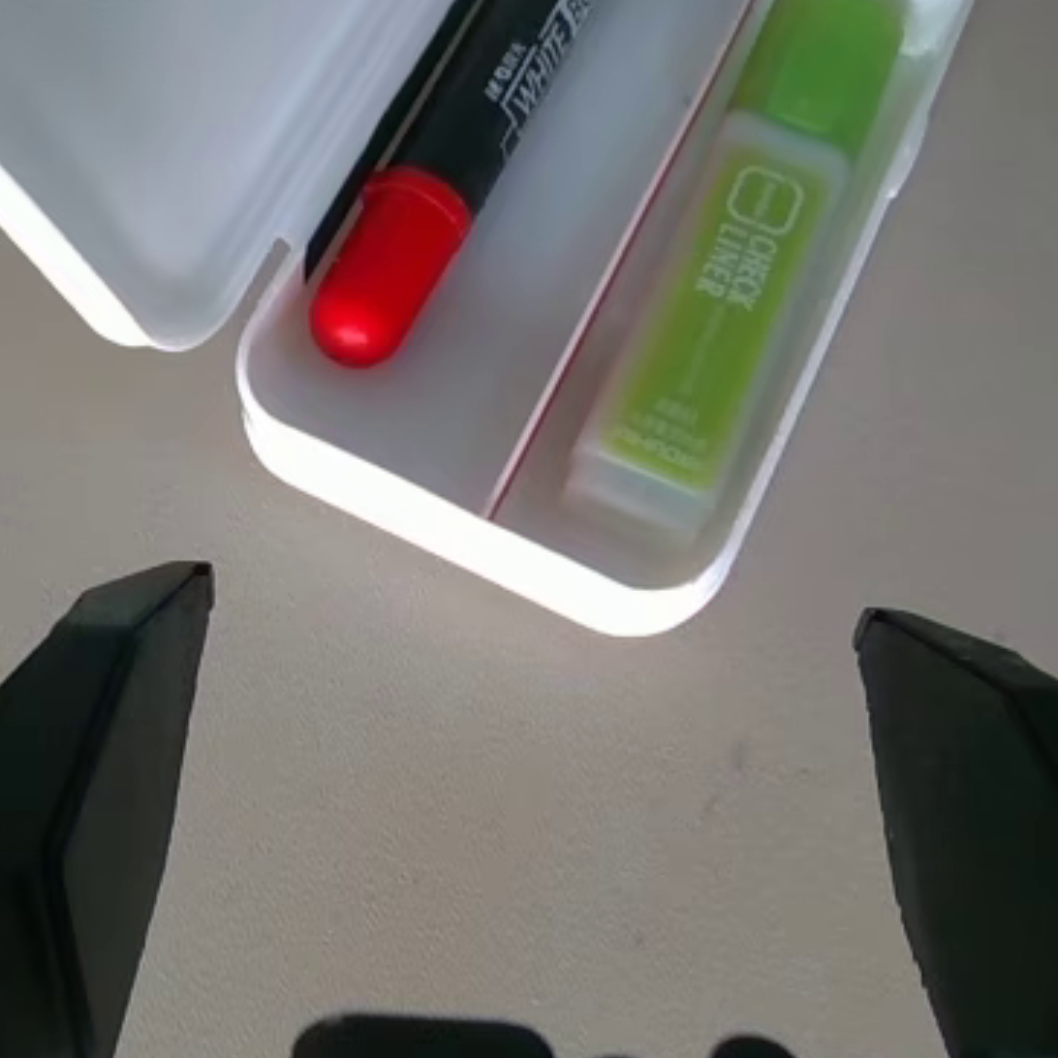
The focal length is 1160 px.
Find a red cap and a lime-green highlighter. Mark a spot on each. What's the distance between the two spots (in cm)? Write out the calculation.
Red cap: pixel (411, 228), depth: about 19.0 cm
Lime-green highlighter: pixel (655, 454), depth: about 18.3 cm
Gap in the image plane: about 5.5 cm
Depth gap = 19.0 - 18.3 = 0.7 cm
Total distance = sqrt(gap in the image plane^2 + depth gap^2) = sqrt(5.5^2 + 0.7^2) = 5.5 cm
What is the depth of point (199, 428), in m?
0.20
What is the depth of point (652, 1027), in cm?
16.8
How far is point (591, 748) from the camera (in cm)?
18.1
